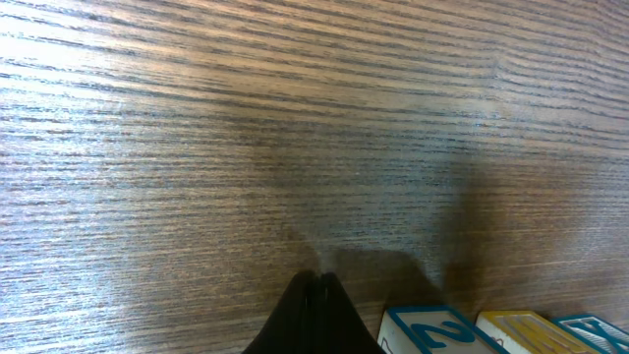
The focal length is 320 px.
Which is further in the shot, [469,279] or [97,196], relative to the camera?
[469,279]

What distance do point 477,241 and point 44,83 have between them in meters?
0.133

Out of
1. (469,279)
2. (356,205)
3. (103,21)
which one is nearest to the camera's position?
(103,21)

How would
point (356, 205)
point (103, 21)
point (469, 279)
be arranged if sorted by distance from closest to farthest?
point (103, 21), point (356, 205), point (469, 279)

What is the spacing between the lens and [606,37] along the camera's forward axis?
113mm

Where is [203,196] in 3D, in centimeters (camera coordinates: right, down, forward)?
(-2.9, 0.5, 8.3)

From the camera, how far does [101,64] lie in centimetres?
7.1

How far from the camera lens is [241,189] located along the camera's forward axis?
8.6 cm

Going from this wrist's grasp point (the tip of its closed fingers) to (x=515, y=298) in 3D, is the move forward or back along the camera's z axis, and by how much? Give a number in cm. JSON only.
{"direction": "forward", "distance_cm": 3.1}

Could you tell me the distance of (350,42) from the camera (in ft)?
0.283

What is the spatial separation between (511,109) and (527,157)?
0.020m

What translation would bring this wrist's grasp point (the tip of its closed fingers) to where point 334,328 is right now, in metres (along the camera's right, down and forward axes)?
(0.005, -0.004, -0.033)

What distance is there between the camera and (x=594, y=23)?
11.0cm

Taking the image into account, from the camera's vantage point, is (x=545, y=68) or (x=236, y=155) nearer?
(x=236, y=155)

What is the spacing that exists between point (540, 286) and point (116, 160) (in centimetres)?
15.8

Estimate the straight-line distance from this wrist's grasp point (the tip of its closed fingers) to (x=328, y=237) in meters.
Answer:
0.017

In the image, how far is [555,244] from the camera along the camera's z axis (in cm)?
12.7

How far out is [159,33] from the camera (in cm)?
7.3

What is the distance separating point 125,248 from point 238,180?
33 mm

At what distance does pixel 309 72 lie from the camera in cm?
8.5

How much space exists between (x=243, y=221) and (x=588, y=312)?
6.36 inches

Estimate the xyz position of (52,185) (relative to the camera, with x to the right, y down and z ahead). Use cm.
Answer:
(-6.0, 0.2, 7.2)

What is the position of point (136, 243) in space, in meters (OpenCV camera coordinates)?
(-0.045, 0.017, 0.080)

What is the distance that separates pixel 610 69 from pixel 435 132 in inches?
3.06

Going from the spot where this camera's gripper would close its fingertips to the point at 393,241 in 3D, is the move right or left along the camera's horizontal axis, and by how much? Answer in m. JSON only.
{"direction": "right", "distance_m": 0.026}

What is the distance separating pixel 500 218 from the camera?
116 mm
